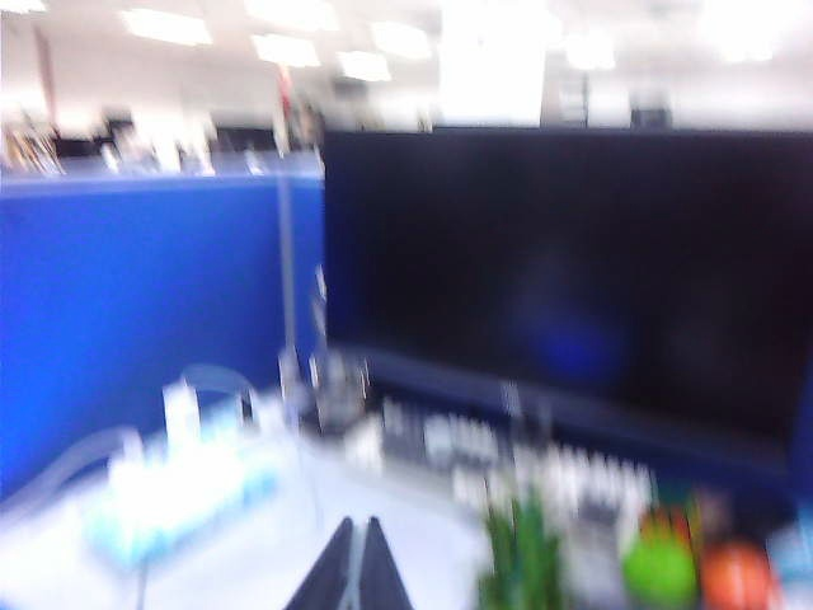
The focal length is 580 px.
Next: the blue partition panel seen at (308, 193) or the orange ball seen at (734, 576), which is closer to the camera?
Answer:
The orange ball
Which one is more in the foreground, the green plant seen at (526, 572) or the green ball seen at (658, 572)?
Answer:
The green plant
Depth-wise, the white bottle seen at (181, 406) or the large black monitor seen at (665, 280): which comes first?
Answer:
The large black monitor
